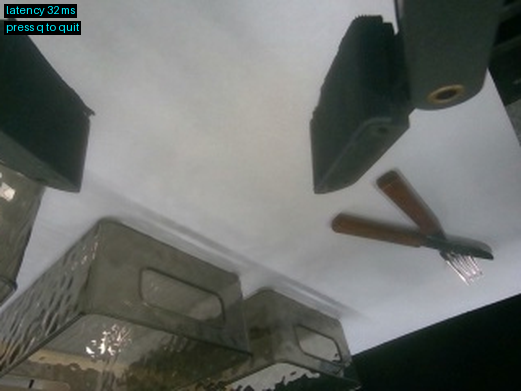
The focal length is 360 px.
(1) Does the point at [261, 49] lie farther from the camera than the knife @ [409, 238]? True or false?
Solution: false
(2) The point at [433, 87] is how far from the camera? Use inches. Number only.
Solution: 2.5
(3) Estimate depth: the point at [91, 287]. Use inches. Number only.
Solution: 8.5
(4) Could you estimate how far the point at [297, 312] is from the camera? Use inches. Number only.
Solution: 15.1
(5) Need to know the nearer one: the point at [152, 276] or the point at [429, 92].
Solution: point at [429, 92]
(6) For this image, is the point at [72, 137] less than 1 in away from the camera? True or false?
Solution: false
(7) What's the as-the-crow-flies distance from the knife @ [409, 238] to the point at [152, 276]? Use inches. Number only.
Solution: 8.8
